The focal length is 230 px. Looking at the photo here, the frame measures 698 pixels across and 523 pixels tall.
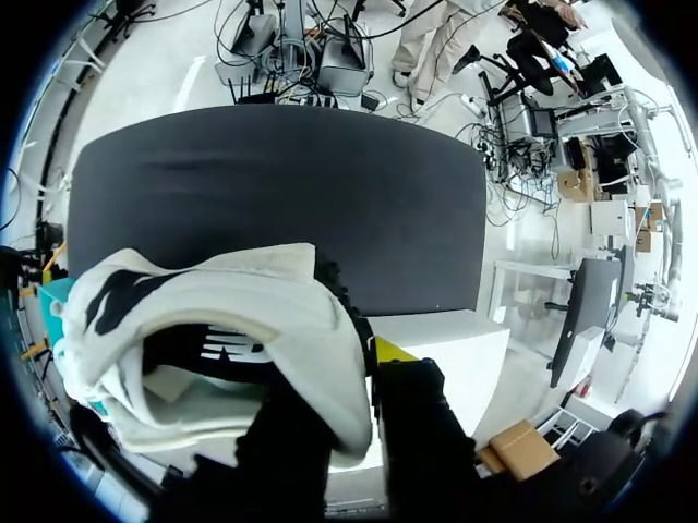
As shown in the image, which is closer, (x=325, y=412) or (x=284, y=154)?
(x=325, y=412)

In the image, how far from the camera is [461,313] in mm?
452

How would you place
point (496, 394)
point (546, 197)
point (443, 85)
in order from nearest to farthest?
point (443, 85), point (546, 197), point (496, 394)

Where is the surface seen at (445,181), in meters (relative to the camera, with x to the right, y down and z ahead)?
(0.187, -0.153, 0.445)

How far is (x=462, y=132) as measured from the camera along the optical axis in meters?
1.283

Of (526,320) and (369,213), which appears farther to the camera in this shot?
(526,320)

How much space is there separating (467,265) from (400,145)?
0.295 meters

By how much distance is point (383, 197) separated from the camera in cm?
41.8

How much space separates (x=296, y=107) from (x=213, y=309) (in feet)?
1.406

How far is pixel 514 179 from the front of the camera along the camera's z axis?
51.31 inches

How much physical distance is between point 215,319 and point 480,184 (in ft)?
1.819

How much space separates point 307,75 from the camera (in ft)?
2.934

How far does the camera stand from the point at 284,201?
0.381m

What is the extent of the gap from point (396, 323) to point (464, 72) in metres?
1.966

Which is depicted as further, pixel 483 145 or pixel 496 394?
pixel 496 394

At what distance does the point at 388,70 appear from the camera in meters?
1.133

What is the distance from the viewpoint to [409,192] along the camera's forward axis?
0.428m

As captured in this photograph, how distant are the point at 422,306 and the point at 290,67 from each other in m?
1.252

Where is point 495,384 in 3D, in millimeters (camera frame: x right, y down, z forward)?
(284, 269, 352)

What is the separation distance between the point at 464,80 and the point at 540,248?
1.553 meters

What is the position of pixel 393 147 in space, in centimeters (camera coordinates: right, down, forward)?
(7.1, -20.9, 41.5)

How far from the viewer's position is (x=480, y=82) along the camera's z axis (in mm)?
1294

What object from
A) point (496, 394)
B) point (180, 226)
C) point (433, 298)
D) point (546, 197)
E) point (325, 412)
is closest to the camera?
point (325, 412)
